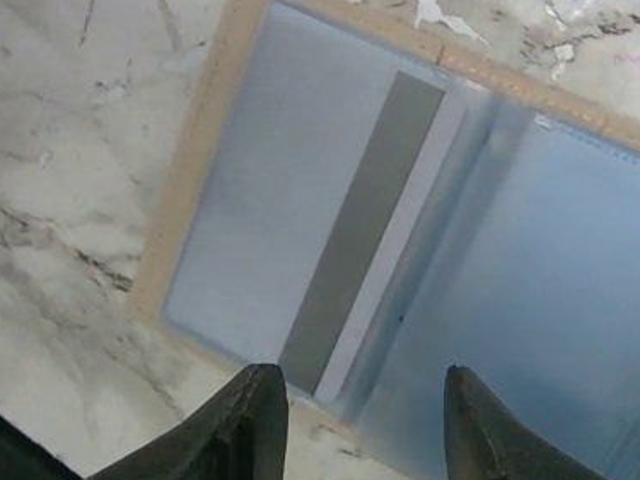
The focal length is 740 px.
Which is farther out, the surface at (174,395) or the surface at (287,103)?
Farther: the surface at (174,395)
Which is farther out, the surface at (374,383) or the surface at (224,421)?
Farther: the surface at (374,383)
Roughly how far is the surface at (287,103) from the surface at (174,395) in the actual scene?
~0.095 meters
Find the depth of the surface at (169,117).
Approximately 0.213 meters.
